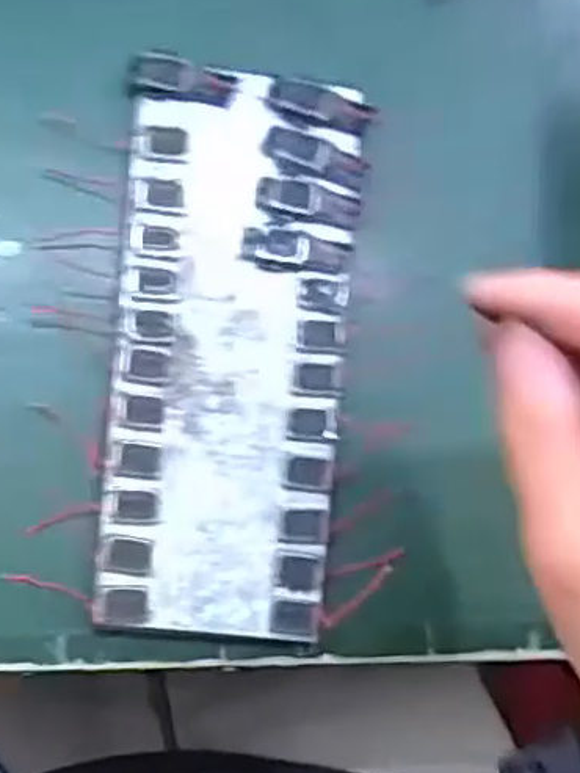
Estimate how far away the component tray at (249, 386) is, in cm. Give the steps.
Endpoints: (253, 73), (208, 639)
Actual size ≈ 20.2 cm
Size in the image = √((253 - 208)² + (639 - 73)²) = 568 px
Focal length ≈ 970 px
Distance from the camera = focal length · actual size / size in the image = 970 · 20.2 / 568 = 34.5 cm
